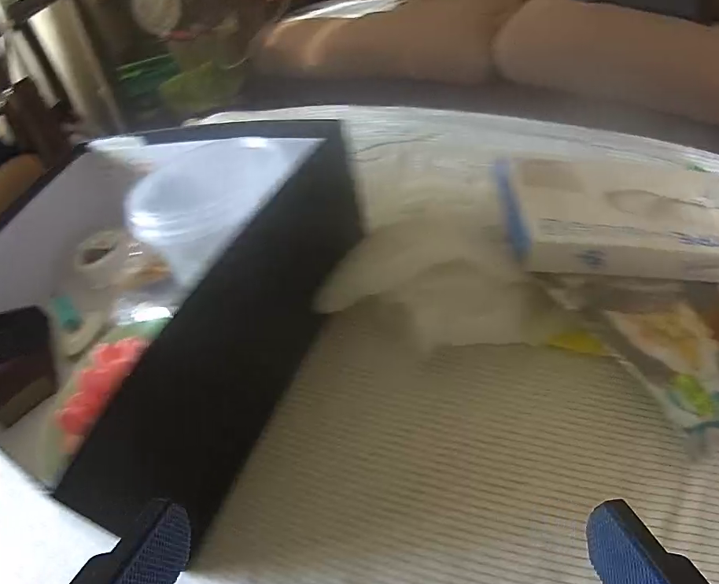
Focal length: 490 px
Question: For this image, determine the depth of the box located at (234, 339). Answer in mm.
Answer: That's 250 mm.

Question: Figure out whether the printed bag located at (713, 339) or the surface at (375, 71) is nearer the camera.
Answer: The printed bag located at (713, 339), by the look of it.

Question: How far into the scene is the surface at (462, 342), counting from the camera? Answer in mm.
Answer: Roughly 265 mm from the viewpoint.

Question: So is the surface at (547, 155) further from the camera than 270 mm, would you say? Yes or no?
Answer: Yes.

Question: distance the surface at (462, 342) and the surface at (504, 506)
Answer in mm.
Answer: 93 mm

Question: If you measured straight from the printed bag located at (713, 339) to the box located at (234, 339) with a ruler, what would you get? Answer in mm.
Answer: It's about 287 mm.

Question: How far does the surface at (624, 56) lie from the point of view of this shot? Answer in mm.
Answer: Maybe 770 mm.

